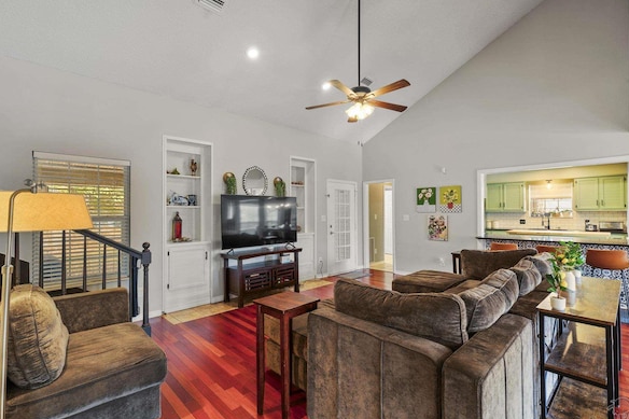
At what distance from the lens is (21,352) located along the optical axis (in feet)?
5.18

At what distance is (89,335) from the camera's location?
226cm

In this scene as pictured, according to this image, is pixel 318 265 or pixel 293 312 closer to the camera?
pixel 293 312

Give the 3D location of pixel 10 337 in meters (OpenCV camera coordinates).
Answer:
(-1.48, 0.62, 1.55)

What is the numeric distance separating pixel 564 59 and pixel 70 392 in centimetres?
666

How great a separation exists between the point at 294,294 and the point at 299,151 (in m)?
3.96

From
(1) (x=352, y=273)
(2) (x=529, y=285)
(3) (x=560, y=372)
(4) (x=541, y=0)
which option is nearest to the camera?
(3) (x=560, y=372)

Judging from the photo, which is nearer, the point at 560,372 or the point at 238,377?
the point at 560,372

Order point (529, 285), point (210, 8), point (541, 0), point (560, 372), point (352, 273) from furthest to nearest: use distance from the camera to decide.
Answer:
point (352, 273) > point (541, 0) > point (210, 8) > point (529, 285) > point (560, 372)

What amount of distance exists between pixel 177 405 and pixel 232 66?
12.1 ft

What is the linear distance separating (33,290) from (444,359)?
2.41 metres

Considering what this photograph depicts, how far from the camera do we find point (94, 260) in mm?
3587

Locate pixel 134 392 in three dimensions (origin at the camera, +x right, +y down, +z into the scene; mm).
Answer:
(-1107, 1124, 1949)

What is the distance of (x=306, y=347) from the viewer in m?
2.06

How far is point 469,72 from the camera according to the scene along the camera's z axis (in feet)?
18.0

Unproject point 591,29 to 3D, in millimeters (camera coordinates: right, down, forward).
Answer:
(4003, -2596, 4285)

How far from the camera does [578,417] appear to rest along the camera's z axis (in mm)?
1939

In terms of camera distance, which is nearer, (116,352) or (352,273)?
(116,352)

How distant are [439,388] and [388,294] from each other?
518mm

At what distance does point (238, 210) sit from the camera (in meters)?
4.73

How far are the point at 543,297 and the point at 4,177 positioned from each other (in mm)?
4977

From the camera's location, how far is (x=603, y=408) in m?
2.00

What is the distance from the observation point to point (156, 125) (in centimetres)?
410
